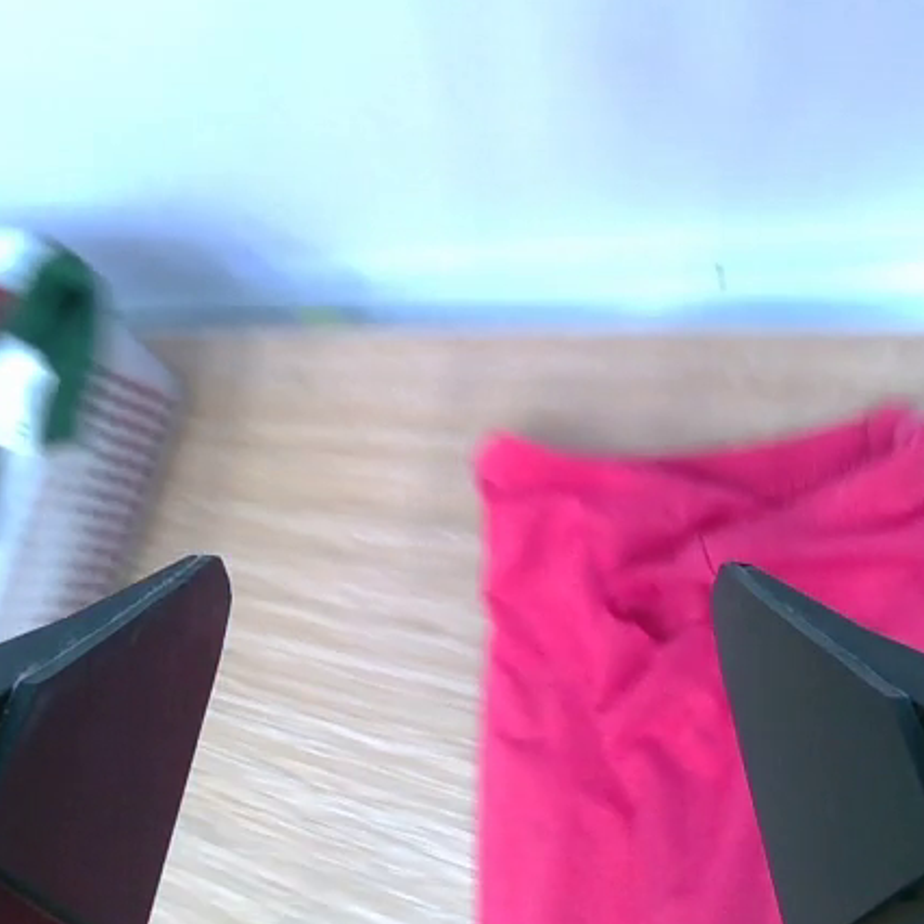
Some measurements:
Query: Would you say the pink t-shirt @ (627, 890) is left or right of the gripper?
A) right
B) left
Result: A)
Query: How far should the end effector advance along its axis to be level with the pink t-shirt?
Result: 0.006m
